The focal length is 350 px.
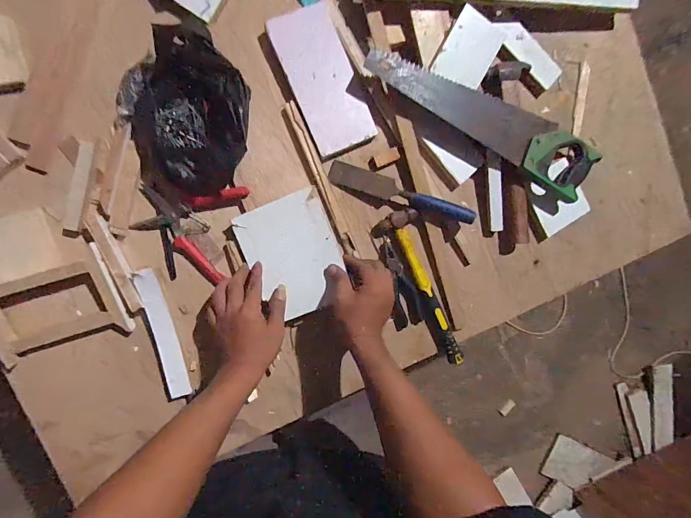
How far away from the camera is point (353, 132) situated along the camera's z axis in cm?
56.7

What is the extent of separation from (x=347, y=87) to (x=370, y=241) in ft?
0.823

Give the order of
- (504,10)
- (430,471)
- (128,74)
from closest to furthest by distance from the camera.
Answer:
(430,471)
(128,74)
(504,10)

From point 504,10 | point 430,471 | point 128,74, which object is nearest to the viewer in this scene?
point 430,471

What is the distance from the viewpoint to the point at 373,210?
583mm

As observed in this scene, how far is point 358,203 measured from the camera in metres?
0.578

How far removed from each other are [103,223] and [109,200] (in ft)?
0.117

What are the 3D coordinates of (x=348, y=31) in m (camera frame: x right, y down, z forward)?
(0.004, -0.364, 0.553)

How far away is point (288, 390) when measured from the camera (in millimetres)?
577

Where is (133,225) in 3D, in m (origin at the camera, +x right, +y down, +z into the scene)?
(-0.324, -0.050, 0.528)

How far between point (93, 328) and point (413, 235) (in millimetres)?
520

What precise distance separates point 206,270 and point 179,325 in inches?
3.72

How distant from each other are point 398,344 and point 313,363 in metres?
0.153

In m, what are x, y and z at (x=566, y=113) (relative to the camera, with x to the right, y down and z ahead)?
(0.400, -0.263, 0.626)

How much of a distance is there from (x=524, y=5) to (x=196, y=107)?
1.822 feet

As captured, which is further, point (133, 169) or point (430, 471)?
point (133, 169)

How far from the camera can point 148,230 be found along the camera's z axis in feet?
1.756

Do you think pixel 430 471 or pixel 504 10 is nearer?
pixel 430 471

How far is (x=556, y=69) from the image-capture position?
0.609 m

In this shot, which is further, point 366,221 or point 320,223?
point 366,221

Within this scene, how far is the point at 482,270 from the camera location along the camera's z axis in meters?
0.618

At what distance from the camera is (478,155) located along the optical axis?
1.938 feet

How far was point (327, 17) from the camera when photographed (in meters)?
0.548
